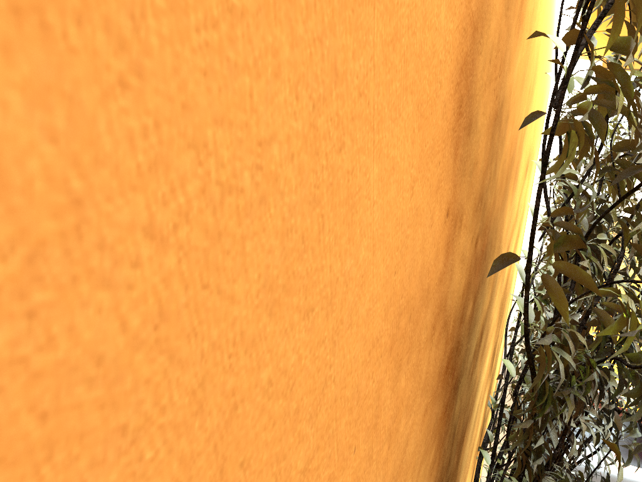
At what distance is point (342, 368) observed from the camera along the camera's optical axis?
0.44 m

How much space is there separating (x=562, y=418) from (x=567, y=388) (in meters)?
0.16

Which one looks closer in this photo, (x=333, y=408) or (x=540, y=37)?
(x=333, y=408)

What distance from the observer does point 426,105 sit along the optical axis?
549 millimetres

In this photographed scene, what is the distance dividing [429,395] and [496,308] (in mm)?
1233

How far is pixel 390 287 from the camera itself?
535 mm

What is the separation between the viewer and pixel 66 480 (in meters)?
0.18

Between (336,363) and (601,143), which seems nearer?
(336,363)

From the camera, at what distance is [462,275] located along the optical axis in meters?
1.01

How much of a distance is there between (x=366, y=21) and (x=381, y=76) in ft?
0.18

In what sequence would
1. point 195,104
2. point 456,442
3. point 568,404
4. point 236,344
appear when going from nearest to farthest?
point 195,104, point 236,344, point 568,404, point 456,442

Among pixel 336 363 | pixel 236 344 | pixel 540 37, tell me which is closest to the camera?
pixel 236 344

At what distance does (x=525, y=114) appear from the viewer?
1.76 metres

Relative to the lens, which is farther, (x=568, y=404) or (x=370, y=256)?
(x=568, y=404)

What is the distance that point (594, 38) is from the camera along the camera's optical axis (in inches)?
43.3

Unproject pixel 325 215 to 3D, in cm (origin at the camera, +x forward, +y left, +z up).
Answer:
(35, 0, 2)

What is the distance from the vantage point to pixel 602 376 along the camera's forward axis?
1174 mm

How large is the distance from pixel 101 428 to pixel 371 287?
1.01 ft

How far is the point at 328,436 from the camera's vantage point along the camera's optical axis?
1.42ft

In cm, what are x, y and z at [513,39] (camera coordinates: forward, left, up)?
(113, -39, 41)

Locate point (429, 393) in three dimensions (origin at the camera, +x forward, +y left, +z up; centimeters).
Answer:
(87, -17, -24)

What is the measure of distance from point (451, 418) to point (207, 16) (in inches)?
46.0

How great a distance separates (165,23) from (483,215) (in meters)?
1.05
